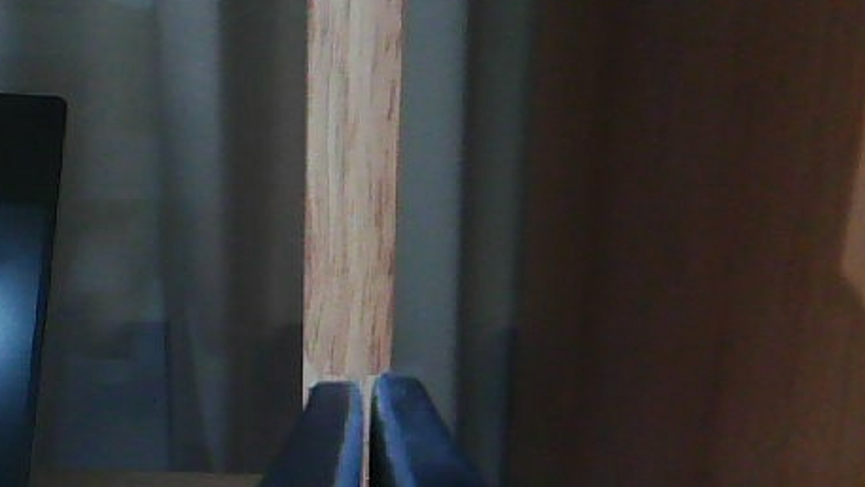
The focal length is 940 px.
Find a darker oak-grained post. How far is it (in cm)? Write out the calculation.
Position in the image: (354, 74)
Opposite edges: (306, 88), (399, 89)
Size in pixels = √((399 - 306)² + (89 - 88)²) = 93 px
Actual size ≈ 1.8 cm
Depth = focal length × actual size / size in pixels = 940 × 1.8 / 93 = 18.2 cm
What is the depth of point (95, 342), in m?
0.621
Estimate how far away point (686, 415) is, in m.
0.405
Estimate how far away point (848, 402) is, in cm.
30.1
